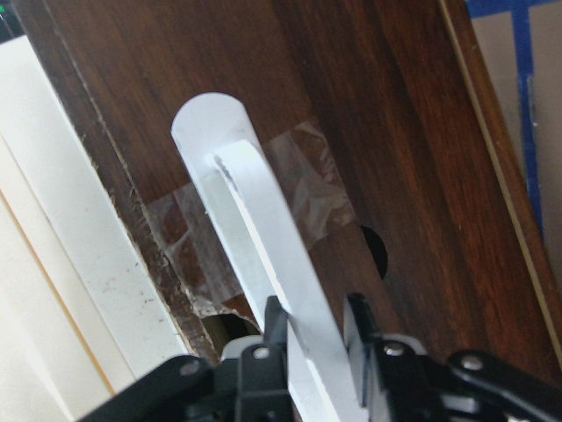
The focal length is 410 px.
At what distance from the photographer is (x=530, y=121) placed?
0.707 feet

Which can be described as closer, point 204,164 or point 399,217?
point 204,164

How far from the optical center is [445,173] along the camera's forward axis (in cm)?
22.6

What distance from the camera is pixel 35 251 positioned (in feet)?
0.606

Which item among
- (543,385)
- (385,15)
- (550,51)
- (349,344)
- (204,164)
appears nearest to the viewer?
(543,385)

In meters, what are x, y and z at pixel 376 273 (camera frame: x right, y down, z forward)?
(0.047, 0.034, 0.217)

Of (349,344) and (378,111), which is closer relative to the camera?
(349,344)

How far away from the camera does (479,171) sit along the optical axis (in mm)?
230

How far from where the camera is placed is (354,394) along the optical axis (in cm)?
14.7

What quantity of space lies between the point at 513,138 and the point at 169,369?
217mm

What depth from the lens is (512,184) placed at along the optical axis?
235mm

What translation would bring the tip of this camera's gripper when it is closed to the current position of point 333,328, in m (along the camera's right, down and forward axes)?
(0.005, 0.004, -0.013)

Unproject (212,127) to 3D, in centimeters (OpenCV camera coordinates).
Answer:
(-2.9, -3.2, 15.9)

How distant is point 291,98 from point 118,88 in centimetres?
8.0

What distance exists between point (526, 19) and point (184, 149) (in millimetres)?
170

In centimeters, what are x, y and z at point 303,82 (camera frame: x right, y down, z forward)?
(0.8, -6.3, 20.4)

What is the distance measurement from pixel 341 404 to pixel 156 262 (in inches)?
4.03

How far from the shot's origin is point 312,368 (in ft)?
0.483

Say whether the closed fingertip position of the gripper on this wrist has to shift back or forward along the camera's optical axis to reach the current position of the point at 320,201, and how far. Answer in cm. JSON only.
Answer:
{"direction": "forward", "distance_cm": 4.2}

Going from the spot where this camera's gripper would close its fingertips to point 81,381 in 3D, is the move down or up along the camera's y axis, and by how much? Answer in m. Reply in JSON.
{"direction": "down", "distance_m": 0.042}

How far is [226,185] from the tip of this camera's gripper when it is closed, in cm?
6.0

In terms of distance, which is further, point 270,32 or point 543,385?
point 270,32

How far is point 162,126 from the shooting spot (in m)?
0.190

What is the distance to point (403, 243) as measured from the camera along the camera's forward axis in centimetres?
22.3

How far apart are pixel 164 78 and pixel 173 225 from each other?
6.8cm

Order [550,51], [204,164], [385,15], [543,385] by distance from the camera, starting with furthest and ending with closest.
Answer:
[385,15], [550,51], [204,164], [543,385]
